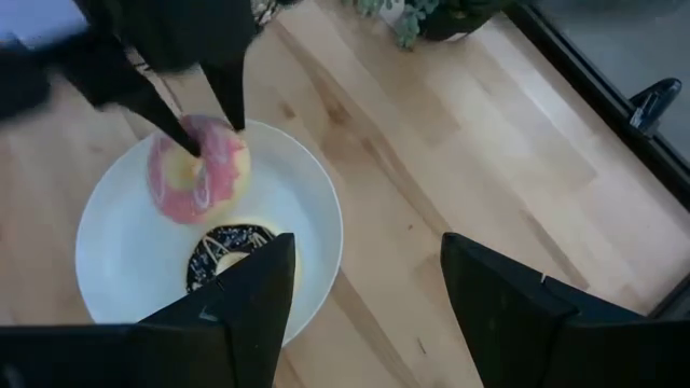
(1) If the donut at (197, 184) were slid to the white plate at (135, 247), which way would it move in the image, down or up?
Solution: Down
(2) In this frame, does nudging the donut right put more distance between it and the gripper?
Solution: No
(3) Would the fingertips move past the white plate at (135, 247) with the gripper advancing 20 cm?
Solution: Yes
(4) Is the robot's gripper left of the white plate at (135, 247) in this frame?
Solution: No
(5) Would 8 cm of travel straight ahead put the fingertips short of the donut?
Solution: Yes
